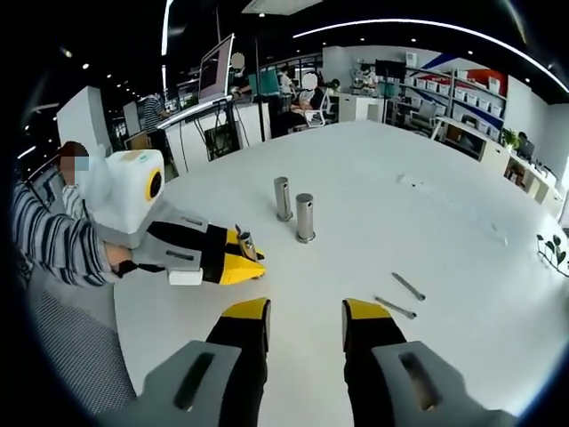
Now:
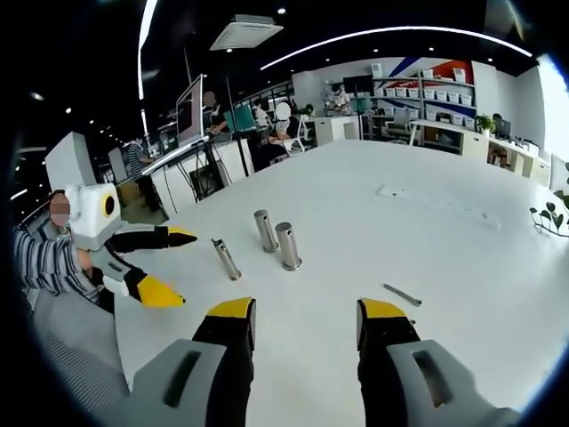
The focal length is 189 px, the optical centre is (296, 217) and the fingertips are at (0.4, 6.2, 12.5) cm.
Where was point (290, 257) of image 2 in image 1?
[305, 229]
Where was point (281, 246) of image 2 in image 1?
[299, 217]
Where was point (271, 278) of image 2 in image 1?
[284, 250]
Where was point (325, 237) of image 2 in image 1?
[342, 215]
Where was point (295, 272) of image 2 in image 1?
[308, 245]
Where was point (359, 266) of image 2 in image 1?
[372, 251]
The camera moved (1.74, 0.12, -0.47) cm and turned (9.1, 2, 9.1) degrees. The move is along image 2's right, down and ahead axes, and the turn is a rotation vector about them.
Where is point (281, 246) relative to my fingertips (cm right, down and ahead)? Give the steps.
Match in image 1: (299, 217)
Lens distortion: small
With the camera's turn undone = (299, 217) rotated by (-9.1, -2, -9.1) degrees = (295, 247)
Disparity in x = 295 - 281 = 14 px
Pixels from centre = 295 - 296 = -1 px
Depth = (focal length * move right - pixels from centre * move ahead) / disparity = (189 * 1.74 - (-1) * (-0.47)) / 14 = (328.86 - 0.47) / 14 = 328.39 / 14 = 23.5 cm
Right of the camera = (x - centre x) * depth / focal length = (281 - 296) * 23.5 / 189 = -1.9 cm
Down from the camera = (y - centre y) * depth / focal length = (246 - 217) * 23.5 / 189 = 3.6 cm
Offset = (right, down, depth) - fingertips = (-1.9, 3.6, 23.5) - (0.4, 6.2, 12.5) = (-2.3, -2.6, 11.0) cm
Between the fingers? no
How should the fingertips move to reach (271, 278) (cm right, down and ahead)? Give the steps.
Match in image 1: (284, 250)
Lens distortion: small
With the camera's turn undone = (284, 250) rotated by (-9.1, -2, -9.1) degrees = (285, 284)
Disparity in x = 285 - 271 = 14 px
Pixels from centre = 285 - 296 = -11 px
Depth = (focal length * move right - pixels from centre * move ahead) / disparity = (189 * 1.74 - (-11) * (-0.47)) / 14 = (328.86 - 5.17) / 14 = 323.69 / 14 = 23.1 cm
Right of the camera ~ -3.2 cm
Down from the camera ~ 7.8 cm
Offset = (right, down, depth) - fingertips = (-3.2, 7.8, 23.1) - (0.4, 6.2, 12.5) = (-3.6, 1.6, 10.6) cm
Between the fingers? no
